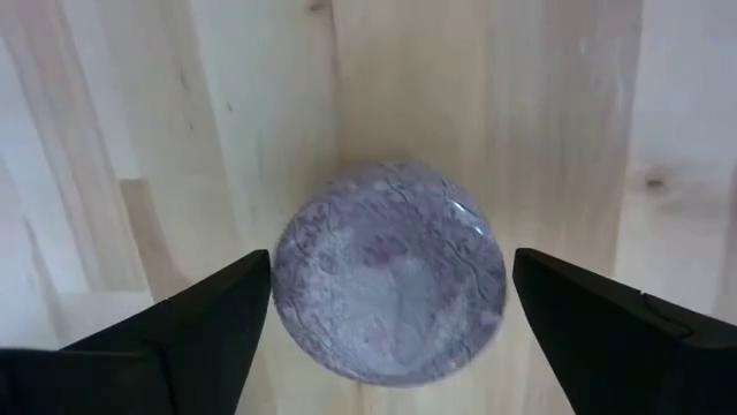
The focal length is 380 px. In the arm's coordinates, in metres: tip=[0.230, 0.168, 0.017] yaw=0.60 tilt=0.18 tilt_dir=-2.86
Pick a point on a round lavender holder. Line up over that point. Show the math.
Round lavender holder: pixel (392, 280)
Going straight down, the gripper lands at: (404, 271)
Offset right in the image ≈ -0.003 m
Offset up in the image ≈ 0.003 m
Image right, in the arm's axes = (cos(yaw), sin(yaw)) = (cos(0.60), sin(0.60)) = (0.825, 0.565)
Image up, in the arm's axes = (-sin(yaw), cos(yaw)) = (-0.565, 0.825)
Move = offset right · image right + offset up · image up = -0.003 · (0.825, 0.565) + 0.003 · (-0.565, 0.825) = (-0.004, 0.001) m
New position = tip + move = (0.230, 0.168) + (-0.004, 0.001) = (0.226, 0.169) m
Distance to move = √((-0.004)² + 0.001²) = 0.004 m
Lined up already (within 0.02 m)? 0.004 < 0.02, so yes
